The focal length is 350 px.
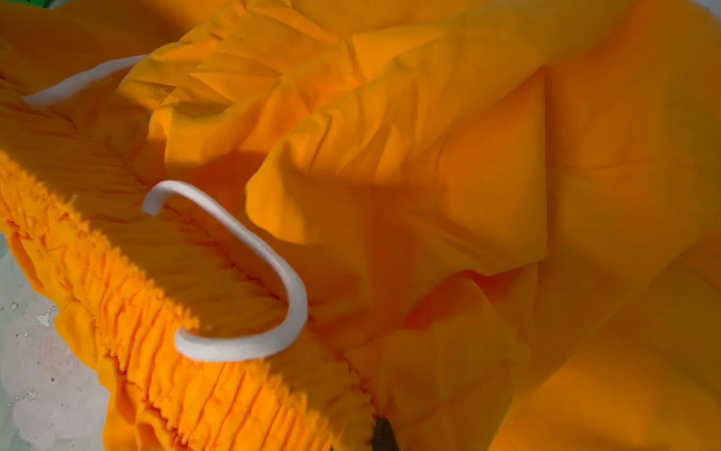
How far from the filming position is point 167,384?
101 mm

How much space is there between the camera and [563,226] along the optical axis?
17.3cm

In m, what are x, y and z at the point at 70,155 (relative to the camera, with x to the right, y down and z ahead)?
(-0.115, -0.026, 0.138)

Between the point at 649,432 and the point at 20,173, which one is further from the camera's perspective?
the point at 649,432

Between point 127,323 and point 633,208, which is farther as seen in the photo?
point 633,208

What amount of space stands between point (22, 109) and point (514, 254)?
0.739 ft

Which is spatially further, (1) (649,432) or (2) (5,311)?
(2) (5,311)

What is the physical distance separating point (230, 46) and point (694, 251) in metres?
0.26

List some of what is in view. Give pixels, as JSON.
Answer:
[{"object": "white drawstring", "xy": [297, 299]}]

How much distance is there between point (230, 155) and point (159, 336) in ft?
0.29

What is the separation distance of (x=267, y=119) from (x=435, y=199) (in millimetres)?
87

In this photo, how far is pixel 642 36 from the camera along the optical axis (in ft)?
0.62

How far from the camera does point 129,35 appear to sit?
23.4 centimetres

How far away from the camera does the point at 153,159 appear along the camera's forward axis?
16.4 cm

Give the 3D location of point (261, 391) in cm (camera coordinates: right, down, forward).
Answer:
(-2.5, 3.9, 8.6)

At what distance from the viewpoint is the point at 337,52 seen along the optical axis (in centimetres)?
17.3

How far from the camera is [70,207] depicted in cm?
11.5

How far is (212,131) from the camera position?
0.529ft
